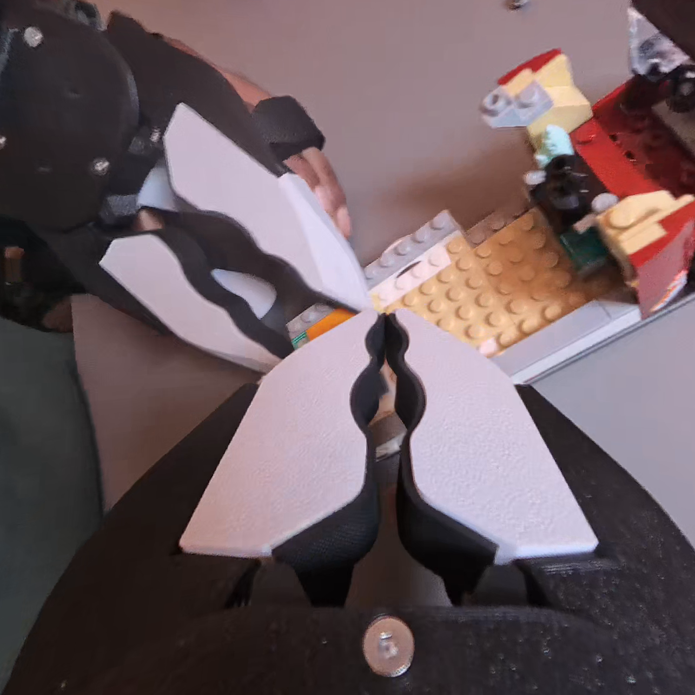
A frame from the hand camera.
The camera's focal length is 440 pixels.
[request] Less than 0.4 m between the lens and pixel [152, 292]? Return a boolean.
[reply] true
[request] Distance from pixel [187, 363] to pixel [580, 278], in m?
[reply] ~0.215 m
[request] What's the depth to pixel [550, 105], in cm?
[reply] ~10.4 cm
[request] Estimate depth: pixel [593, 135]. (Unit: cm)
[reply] ~10.7 cm
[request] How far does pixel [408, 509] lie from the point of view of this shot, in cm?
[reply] ~7.2 cm
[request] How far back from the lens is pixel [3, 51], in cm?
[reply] ~15.6 cm
